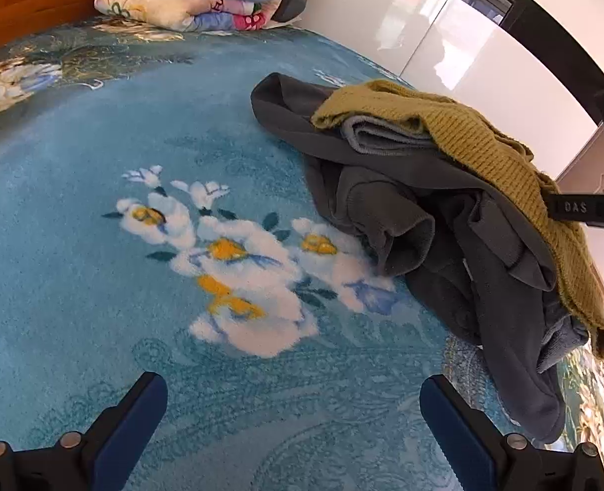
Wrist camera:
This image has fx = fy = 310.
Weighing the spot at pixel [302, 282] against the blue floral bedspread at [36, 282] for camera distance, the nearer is the blue floral bedspread at [36, 282].
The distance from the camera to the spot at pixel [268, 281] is 19 centimetres.
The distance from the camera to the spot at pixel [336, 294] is 21 centimetres.
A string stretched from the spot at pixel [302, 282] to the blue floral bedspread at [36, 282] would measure 17 centimetres.
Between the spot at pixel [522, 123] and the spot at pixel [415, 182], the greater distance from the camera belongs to the spot at pixel [522, 123].
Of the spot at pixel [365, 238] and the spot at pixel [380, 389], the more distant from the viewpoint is the spot at pixel [365, 238].
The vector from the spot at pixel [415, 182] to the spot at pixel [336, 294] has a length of 12 centimetres.
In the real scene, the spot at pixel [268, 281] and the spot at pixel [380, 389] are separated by 10 centimetres, point to point.
